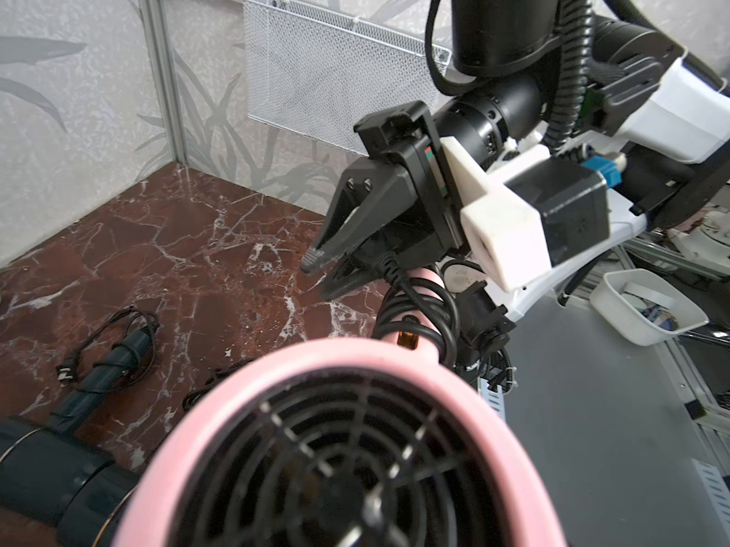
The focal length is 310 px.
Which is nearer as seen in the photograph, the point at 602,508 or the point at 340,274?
the point at 340,274

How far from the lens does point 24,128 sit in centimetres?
47.6

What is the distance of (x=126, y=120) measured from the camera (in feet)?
2.110

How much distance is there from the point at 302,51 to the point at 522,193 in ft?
2.001

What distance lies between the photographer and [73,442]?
312mm

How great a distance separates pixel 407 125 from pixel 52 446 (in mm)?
437

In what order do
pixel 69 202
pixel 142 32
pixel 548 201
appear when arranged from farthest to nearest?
pixel 142 32, pixel 69 202, pixel 548 201

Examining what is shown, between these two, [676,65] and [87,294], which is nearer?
[676,65]

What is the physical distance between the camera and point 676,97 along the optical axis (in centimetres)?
27.4

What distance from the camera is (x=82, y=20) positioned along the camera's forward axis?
507 millimetres

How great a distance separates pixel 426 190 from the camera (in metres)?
0.178

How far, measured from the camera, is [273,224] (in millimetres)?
694

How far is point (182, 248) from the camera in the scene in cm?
58.4

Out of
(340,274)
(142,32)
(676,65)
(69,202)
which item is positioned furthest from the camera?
(142,32)

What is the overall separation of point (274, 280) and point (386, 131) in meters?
0.459

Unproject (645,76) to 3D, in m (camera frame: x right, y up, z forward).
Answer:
(0.188, 0.124, 0.213)

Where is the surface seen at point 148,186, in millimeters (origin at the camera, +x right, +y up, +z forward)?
(-498, 188, 681)

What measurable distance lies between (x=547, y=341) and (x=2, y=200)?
1.008m

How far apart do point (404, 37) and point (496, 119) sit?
439mm

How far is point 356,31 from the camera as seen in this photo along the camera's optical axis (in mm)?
541

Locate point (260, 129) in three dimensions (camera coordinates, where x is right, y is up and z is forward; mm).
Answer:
(-254, 326, 728)

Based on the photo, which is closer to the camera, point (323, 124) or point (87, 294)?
point (87, 294)

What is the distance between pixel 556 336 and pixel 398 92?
22.20 inches
